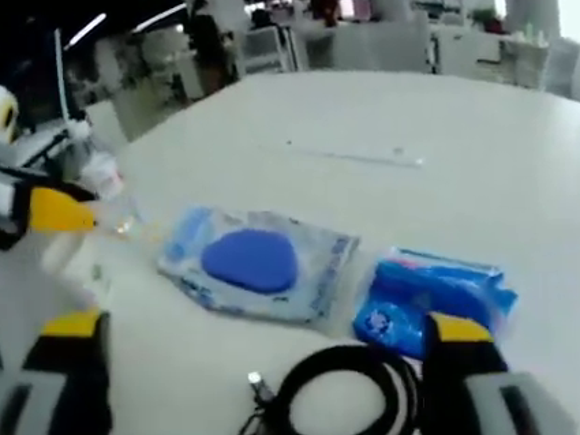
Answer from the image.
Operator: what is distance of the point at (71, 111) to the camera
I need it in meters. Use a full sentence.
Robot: In this image, the depth of the point at (71, 111) is roughly 0.568 meters.
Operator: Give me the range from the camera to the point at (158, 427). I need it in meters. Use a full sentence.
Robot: From the viewpoint of this photo, the point at (158, 427) is 0.170 meters away.
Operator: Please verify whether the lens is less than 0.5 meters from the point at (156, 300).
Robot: yes
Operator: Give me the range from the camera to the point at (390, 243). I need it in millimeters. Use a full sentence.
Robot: The depth of the point at (390, 243) is 294 millimeters.
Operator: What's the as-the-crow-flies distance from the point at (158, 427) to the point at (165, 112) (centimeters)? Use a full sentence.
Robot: The point at (158, 427) and the point at (165, 112) are 448.4 centimeters apart.
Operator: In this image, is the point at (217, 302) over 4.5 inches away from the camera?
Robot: yes
